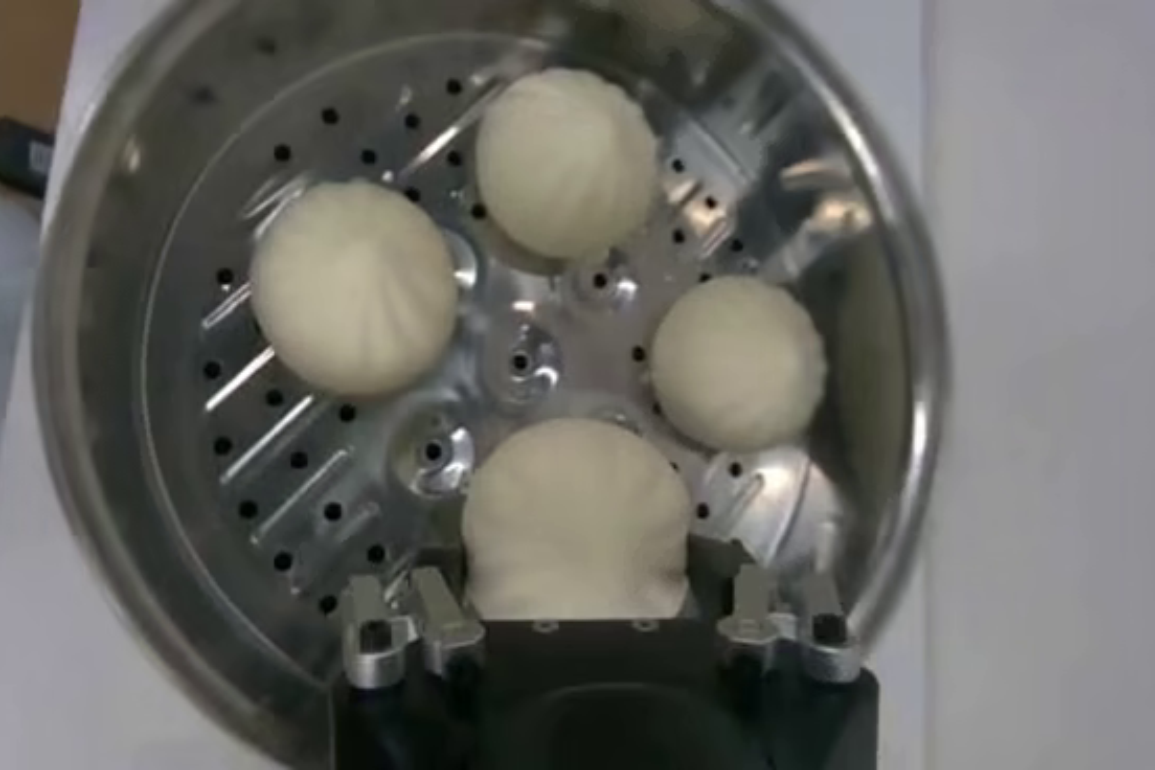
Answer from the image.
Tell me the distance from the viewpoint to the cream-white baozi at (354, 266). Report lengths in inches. About 8.8 inches from the camera.
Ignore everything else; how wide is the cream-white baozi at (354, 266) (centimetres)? Around 6.9 centimetres, I'd say.
